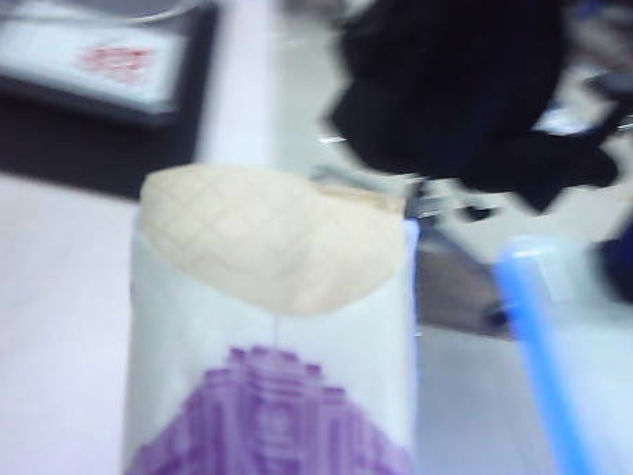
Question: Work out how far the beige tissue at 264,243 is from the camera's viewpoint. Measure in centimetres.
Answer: approximately 10.1 centimetres

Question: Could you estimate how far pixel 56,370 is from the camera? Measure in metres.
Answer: approximately 0.237 metres

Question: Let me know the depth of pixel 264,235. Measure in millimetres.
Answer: approximately 102 millimetres

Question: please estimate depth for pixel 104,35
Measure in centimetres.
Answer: approximately 40.2 centimetres

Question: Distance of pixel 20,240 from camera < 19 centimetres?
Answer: no

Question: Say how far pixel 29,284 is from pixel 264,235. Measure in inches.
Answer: approximately 7.7 inches

